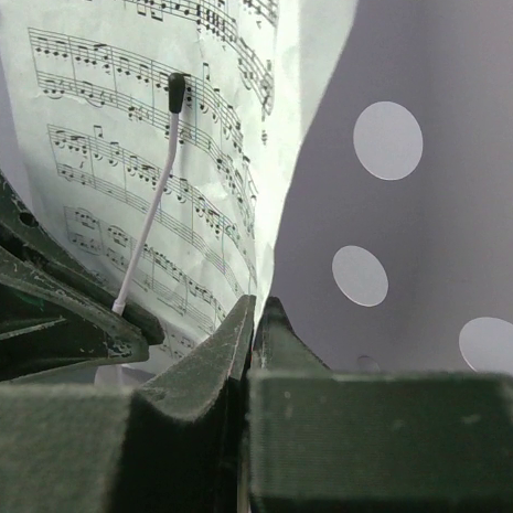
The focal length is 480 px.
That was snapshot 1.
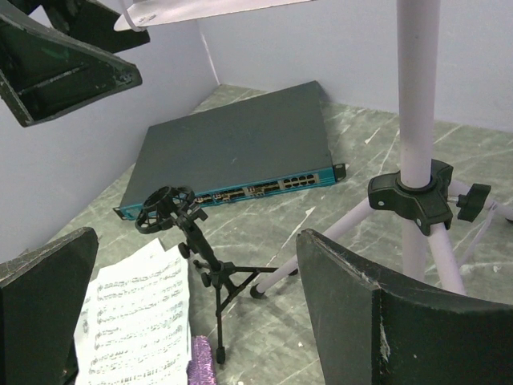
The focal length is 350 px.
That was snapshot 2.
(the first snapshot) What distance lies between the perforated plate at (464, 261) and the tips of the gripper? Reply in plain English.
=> The Euclidean distance from the gripper fingertips to the perforated plate at (464, 261) is 6.2 cm.
